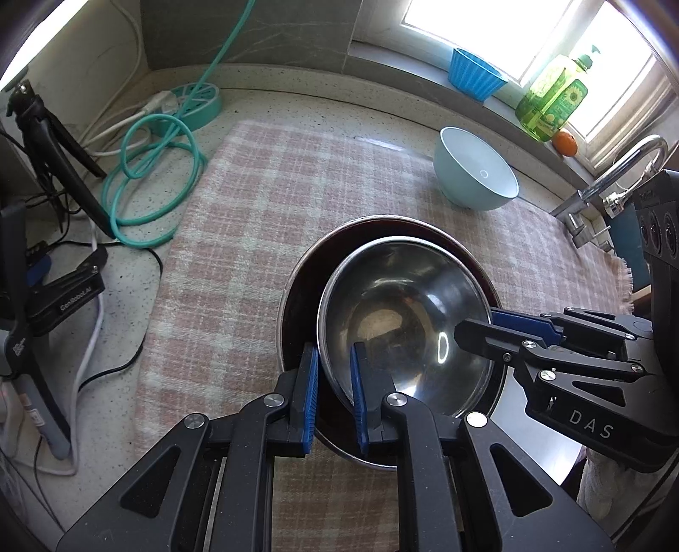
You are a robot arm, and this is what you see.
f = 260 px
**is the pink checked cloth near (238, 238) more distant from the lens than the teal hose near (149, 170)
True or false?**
False.

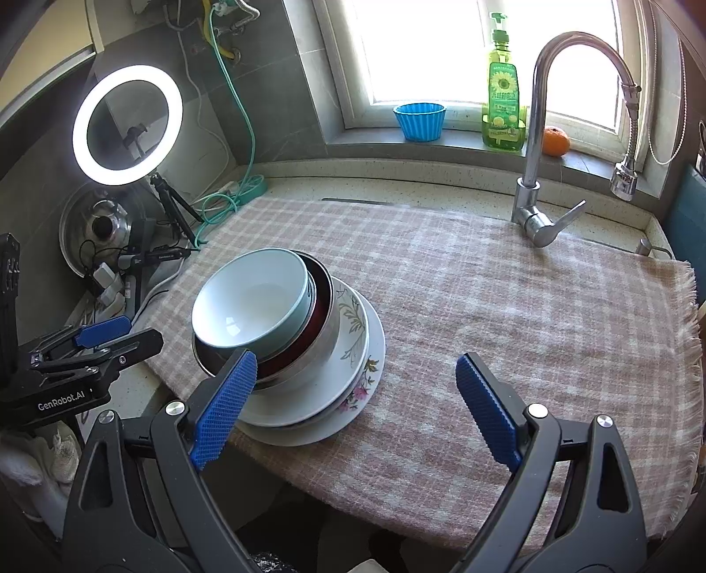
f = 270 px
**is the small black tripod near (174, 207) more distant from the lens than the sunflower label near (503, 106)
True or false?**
True.

